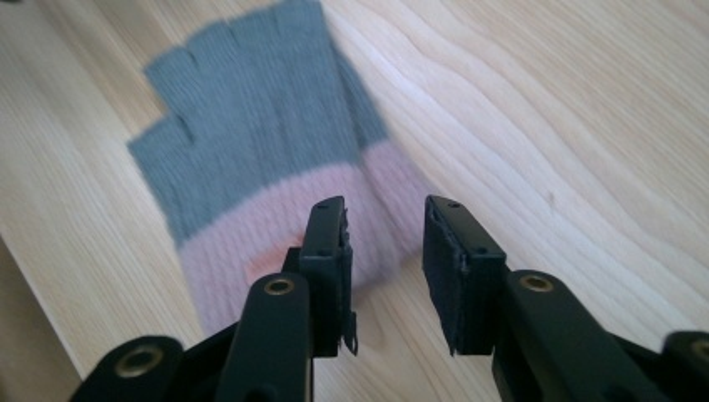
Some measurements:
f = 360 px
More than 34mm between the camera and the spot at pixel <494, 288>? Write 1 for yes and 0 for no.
1
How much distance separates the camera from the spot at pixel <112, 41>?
Relative to the camera, the spot at pixel <112, 41> sits at a depth of 205mm.
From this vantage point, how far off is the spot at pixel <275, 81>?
The scene depth at the spot at pixel <275, 81> is 181mm.
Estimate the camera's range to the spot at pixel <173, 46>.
The range from the camera to the spot at pixel <173, 46> is 200mm.
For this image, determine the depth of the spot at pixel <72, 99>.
The spot at pixel <72, 99> lies at roughly 199mm from the camera.
